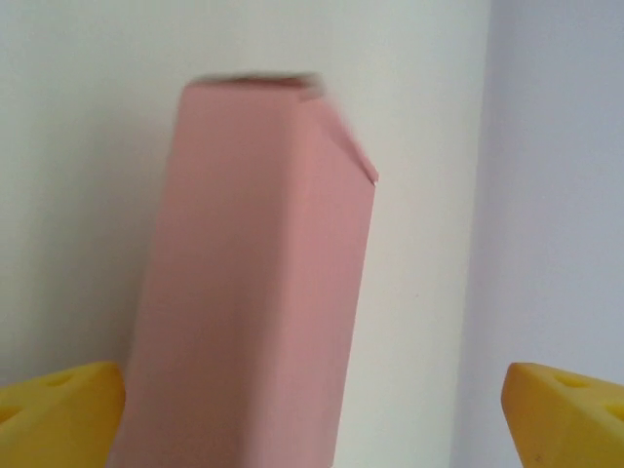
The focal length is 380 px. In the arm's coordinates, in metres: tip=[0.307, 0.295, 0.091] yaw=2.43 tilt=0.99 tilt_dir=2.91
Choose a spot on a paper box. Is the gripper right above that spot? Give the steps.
Paper box: pixel (255, 274)
Spot straight below the gripper: (151, 323)
Error right in the image: about -0.014 m, ignoring height (the point only appears right of the landing spot because of the viewpoint)
Error up in the image: about 0.027 m
Image right, in the arm's axes = (cos(yaw), sin(yaw)) = (cos(2.43), sin(2.43)) = (-0.757, 0.653)
Image up, in the arm's axes = (-sin(yaw), cos(yaw)) = (-0.653, -0.757)
Move = error right * image right + error up * image up = -0.014 * (-0.757, 0.653) + 0.027 * (-0.653, -0.757) = (-0.007, -0.030) m
Goal = tip + move = (0.307, 0.295) + (-0.007, -0.030) = (0.300, 0.265) m
Length of the move = sqrt((-0.007)^2 + (-0.030)^2) = 0.031 m
Lined up (within 0.02 m)? 0.031 >= 0.02, so no
